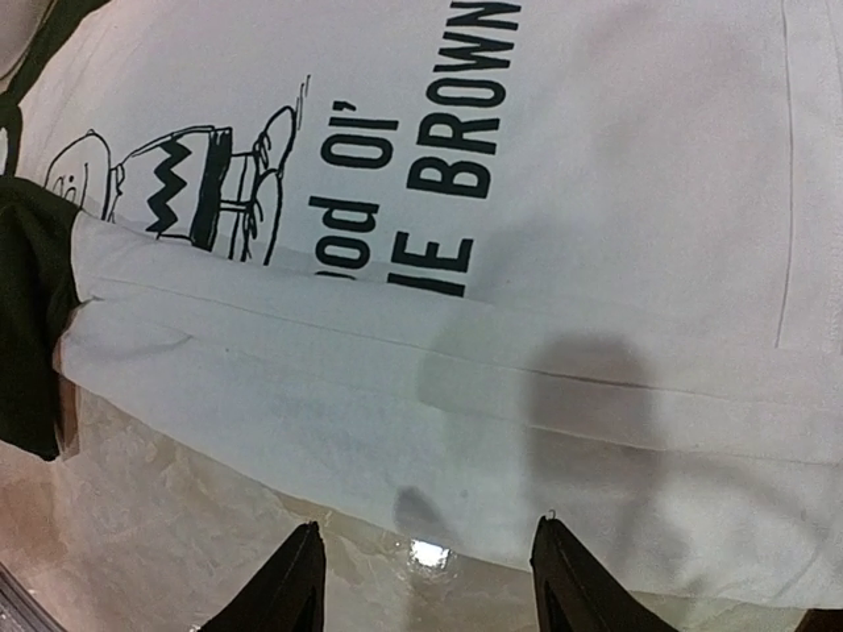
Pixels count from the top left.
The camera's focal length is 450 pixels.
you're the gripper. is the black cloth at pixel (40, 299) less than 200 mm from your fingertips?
No.
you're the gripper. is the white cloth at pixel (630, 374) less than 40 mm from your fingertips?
No.
